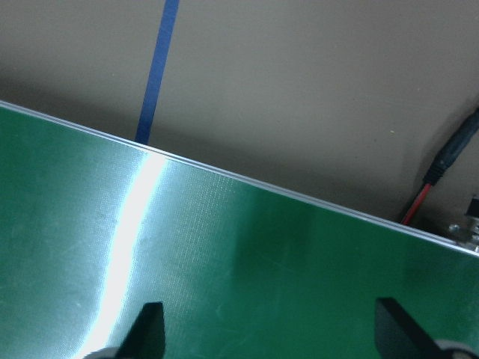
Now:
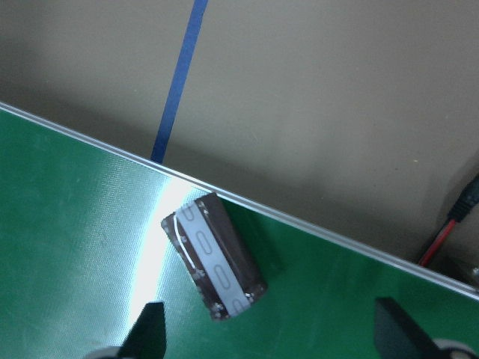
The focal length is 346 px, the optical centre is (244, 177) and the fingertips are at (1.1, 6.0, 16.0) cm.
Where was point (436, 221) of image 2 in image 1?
[413, 186]
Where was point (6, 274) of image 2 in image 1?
[4, 262]
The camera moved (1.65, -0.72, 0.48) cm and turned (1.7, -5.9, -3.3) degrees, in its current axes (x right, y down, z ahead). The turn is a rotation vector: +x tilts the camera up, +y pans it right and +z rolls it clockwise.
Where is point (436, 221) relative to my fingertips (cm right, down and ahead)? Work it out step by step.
Match in image 1: (413, 186)
Lens distortion: small
Corrected for the turn = (413, 186) rotated by (-1.7, 5.9, 3.3) degrees = (459, 208)
Disparity in x = 459 − 436 = 23 px
Pixels from centre = 459 − 244 = 215 px
Depth = (focal length × move right − pixels from centre × move ahead) / disparity = (346 × 1.65 − 215 × 0.48) / 23 = (570.9 − 103.2) / 23 = 467.7 / 23 = 20.3 cm
Right of the camera = (x − centre x) × depth / focal length = (436 − 244) × 20.3 / 346 = 11.3 cm
Down from the camera = (y − centre y) × depth / focal length = (221 − 177) × 20.3 / 346 = 2.6 cm
From the fingertips = (right, down, depth) − fingertips = (11.3, 2.6, 20.3) − (1.1, 6.0, 16.0) = (10.2, -3.4, 4.3) cm
Between the fingers? no
